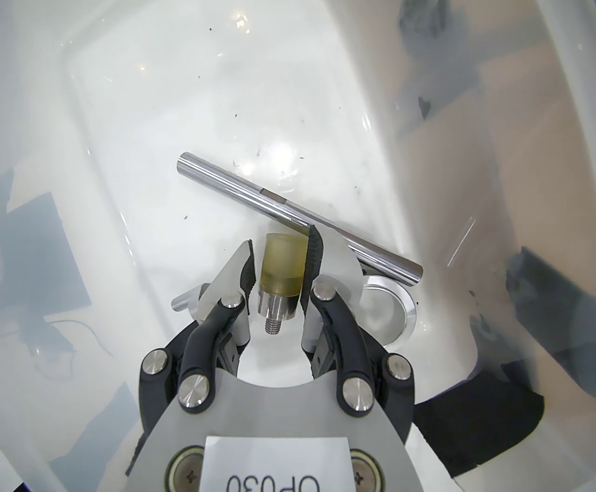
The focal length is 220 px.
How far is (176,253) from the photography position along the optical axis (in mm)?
156

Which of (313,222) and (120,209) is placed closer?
(313,222)

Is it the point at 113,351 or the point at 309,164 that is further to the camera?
the point at 113,351

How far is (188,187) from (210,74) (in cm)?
7.1

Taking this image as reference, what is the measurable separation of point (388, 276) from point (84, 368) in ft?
0.856

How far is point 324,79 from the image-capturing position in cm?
12.6

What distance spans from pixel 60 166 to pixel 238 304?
18.5 cm

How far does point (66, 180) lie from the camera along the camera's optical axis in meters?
0.160

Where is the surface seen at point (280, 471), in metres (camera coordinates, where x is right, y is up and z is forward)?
(-0.002, -0.048, 0.046)

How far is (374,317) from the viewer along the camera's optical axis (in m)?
0.144

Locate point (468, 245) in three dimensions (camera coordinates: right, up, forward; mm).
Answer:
(107, -1, 131)

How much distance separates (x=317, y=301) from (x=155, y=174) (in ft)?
0.446

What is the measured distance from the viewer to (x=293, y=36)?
124 mm

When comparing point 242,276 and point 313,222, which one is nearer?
point 242,276

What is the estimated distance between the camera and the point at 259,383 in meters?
0.164

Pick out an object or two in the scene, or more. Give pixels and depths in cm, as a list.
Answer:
- white printed label [279,463]: 4.8 cm

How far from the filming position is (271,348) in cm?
15.8

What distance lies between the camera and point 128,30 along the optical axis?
0.446 ft
